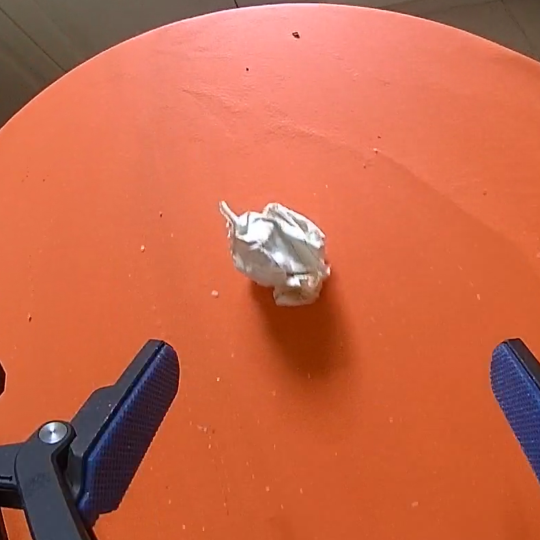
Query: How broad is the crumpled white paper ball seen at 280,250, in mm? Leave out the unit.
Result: 32
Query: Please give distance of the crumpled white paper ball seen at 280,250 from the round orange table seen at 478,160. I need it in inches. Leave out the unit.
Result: 3.6
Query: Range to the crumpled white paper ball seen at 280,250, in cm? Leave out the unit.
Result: 13.5
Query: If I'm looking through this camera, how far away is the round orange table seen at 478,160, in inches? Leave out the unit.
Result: 6.6
